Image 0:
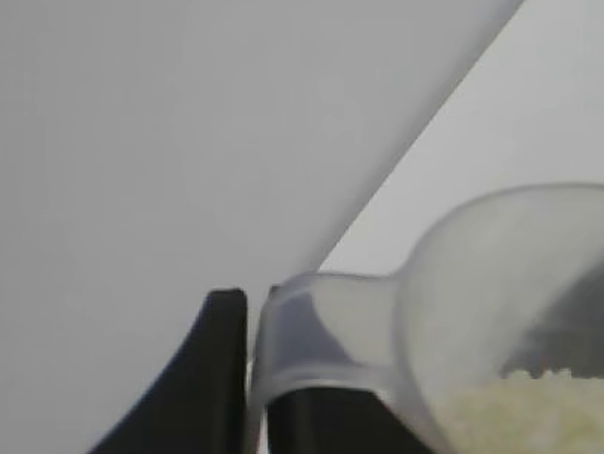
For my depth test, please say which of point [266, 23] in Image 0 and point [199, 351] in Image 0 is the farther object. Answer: point [266, 23] in Image 0
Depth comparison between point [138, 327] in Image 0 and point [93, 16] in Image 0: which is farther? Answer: point [138, 327] in Image 0
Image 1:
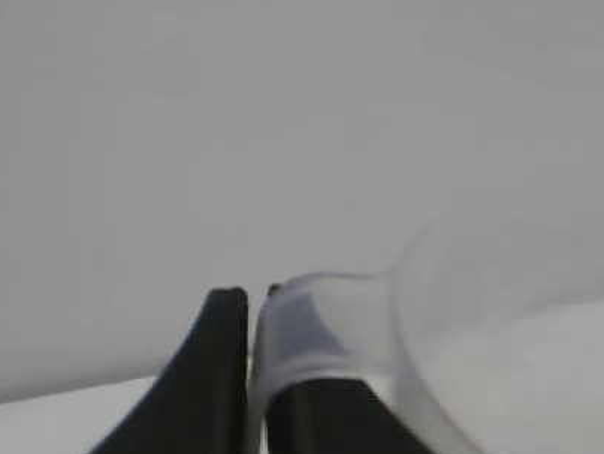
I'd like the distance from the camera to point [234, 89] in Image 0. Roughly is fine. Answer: around 45cm
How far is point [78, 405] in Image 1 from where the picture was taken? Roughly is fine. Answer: around 43cm
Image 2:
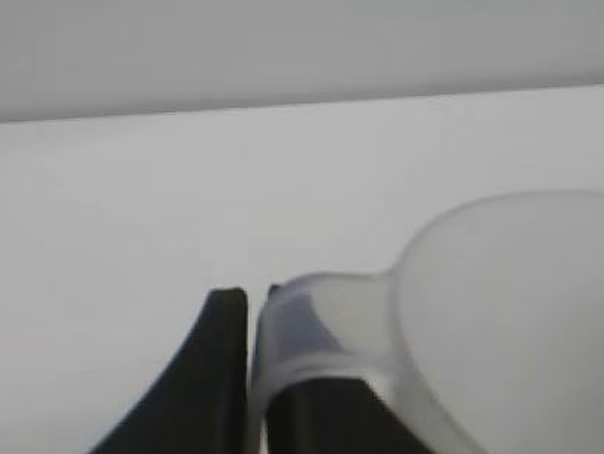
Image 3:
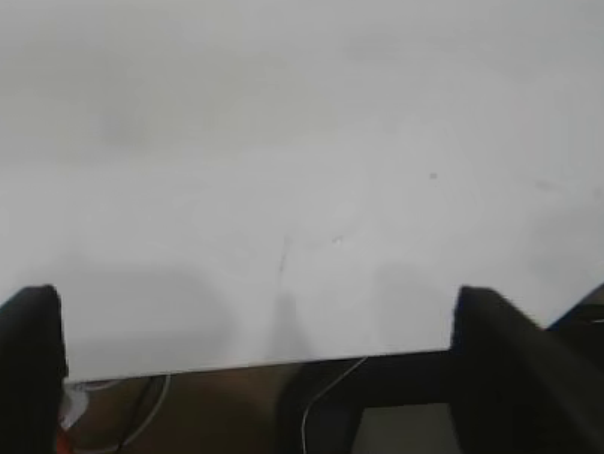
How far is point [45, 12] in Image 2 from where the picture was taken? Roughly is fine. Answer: around 39cm
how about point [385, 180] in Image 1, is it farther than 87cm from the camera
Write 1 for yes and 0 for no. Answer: 0
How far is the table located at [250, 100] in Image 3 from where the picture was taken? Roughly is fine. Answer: around 31cm
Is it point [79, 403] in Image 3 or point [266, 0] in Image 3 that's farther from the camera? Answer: point [79, 403] in Image 3
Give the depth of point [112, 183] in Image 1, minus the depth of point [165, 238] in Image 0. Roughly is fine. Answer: -7cm
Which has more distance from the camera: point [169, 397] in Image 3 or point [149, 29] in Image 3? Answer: point [169, 397] in Image 3
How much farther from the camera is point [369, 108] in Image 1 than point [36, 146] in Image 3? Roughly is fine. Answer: 10cm
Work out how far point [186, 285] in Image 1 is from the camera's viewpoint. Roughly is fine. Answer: around 42cm
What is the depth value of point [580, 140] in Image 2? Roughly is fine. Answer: around 43cm
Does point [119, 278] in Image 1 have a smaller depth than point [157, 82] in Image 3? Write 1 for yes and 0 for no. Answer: 0
